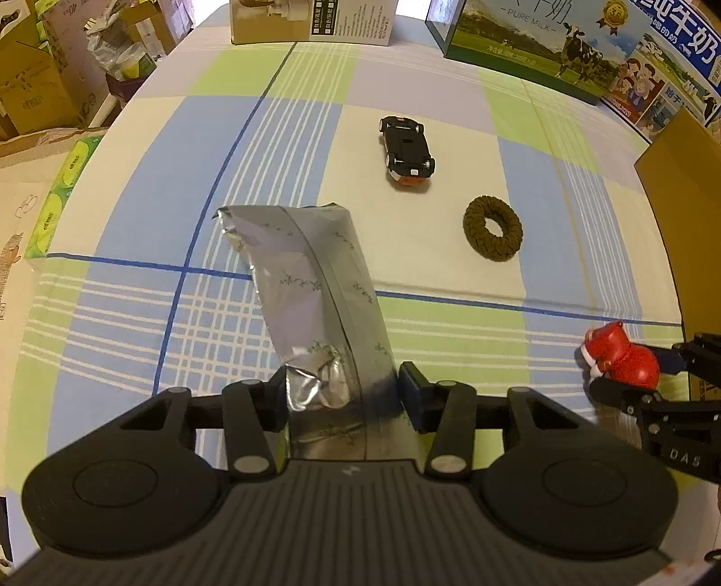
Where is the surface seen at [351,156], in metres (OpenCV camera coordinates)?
(0.000, -0.097, 0.234)

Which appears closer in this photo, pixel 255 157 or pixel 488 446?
pixel 488 446

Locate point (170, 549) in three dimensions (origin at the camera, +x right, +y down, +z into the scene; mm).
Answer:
(-28, 40, 34)

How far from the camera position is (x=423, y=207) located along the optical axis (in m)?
0.224

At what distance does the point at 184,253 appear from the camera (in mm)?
187

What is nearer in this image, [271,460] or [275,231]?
[271,460]

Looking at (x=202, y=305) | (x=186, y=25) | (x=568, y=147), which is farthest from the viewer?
(x=186, y=25)

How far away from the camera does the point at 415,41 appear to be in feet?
1.102

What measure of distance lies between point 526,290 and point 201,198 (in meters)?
0.228

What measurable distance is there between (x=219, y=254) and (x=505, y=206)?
19.3 centimetres

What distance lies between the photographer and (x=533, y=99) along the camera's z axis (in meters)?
0.323

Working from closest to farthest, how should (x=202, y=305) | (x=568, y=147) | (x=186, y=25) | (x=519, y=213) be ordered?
(x=202, y=305)
(x=519, y=213)
(x=568, y=147)
(x=186, y=25)

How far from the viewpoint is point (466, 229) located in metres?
0.214

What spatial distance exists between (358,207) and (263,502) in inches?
7.50

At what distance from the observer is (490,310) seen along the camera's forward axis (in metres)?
0.198

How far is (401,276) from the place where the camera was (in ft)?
0.656

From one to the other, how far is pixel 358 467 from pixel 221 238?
170mm

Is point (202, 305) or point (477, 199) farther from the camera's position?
point (477, 199)

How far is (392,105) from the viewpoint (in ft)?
0.876

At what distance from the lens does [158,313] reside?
17.0cm

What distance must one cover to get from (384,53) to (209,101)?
20.0cm

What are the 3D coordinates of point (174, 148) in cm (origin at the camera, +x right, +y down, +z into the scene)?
(-13.7, -10.8, 21.9)

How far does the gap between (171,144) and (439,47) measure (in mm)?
340
